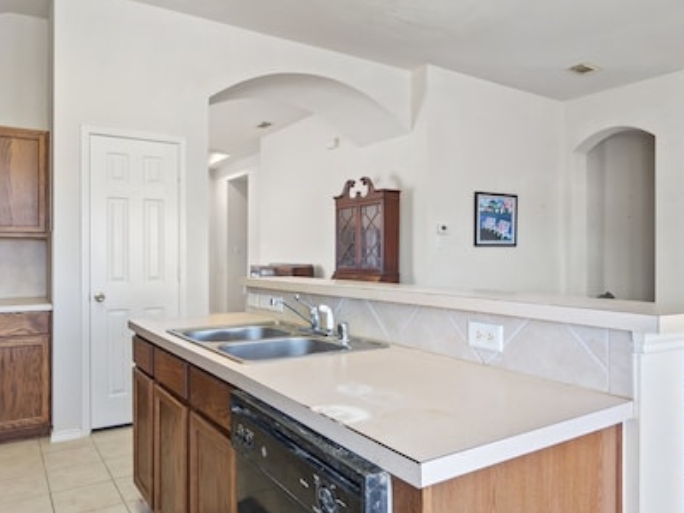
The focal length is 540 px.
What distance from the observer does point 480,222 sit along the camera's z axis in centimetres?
541

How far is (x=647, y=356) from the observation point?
126 cm

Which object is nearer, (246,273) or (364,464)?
(364,464)

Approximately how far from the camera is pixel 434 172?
5056 mm

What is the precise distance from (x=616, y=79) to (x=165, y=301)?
4.73 metres

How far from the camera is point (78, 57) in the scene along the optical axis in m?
3.46

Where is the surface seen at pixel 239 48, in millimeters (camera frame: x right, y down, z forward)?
(-808, -1620, 4133)

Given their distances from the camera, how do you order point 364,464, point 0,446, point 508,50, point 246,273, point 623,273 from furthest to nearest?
point 246,273
point 623,273
point 508,50
point 0,446
point 364,464

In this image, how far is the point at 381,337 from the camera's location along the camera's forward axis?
6.70ft

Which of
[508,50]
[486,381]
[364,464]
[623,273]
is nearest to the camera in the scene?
[364,464]

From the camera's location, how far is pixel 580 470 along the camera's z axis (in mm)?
1203

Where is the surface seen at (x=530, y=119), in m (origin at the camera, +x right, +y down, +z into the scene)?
(2.02, -1.48, 5.89)

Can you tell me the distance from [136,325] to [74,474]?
43.2 inches

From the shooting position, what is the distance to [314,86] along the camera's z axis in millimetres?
4862

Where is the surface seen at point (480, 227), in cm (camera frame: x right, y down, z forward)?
(137, -29, 542)

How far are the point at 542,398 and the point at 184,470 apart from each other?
1.23 meters

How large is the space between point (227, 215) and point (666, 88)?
22.0 ft

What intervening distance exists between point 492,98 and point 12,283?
4.68 meters

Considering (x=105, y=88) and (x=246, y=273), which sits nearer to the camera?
(x=105, y=88)

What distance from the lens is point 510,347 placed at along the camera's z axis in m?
1.56

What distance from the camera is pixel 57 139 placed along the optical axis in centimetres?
340

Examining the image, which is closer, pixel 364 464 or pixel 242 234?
pixel 364 464

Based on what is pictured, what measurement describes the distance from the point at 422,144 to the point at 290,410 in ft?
13.7
